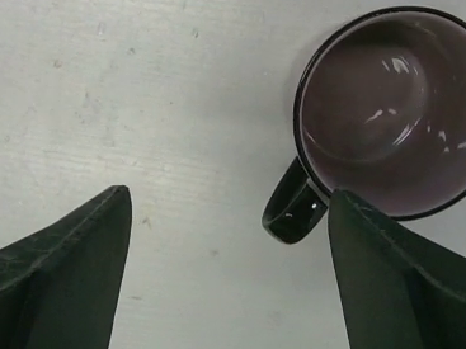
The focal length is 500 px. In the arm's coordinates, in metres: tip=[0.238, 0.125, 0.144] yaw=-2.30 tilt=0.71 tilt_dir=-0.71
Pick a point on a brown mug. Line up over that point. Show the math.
Brown mug: pixel (403, 104)
Spot straight below the gripper: (240, 129)
Offset right in the picture ≈ 0.087 m
Offset up in the picture ≈ 0.016 m
Picture right, in the arm's axes = (cos(yaw), sin(yaw)) = (cos(-2.30), sin(-2.30)) = (-0.666, -0.746)
Picture up, in the arm's axes = (-sin(yaw), cos(yaw)) = (0.746, -0.666)
Move = offset right · picture right + offset up · picture up = 0.087 · (-0.666, -0.746) + 0.016 · (0.746, -0.666) = (-0.046, -0.076) m
Target = tip + move = (0.238, 0.125) + (-0.046, -0.076) = (0.192, 0.049) m
Distance to move = √((-0.046)² + (-0.076)²) = 0.089 m
Lined up already (within 0.02 m)? 0.089 ≥ 0.02, so no
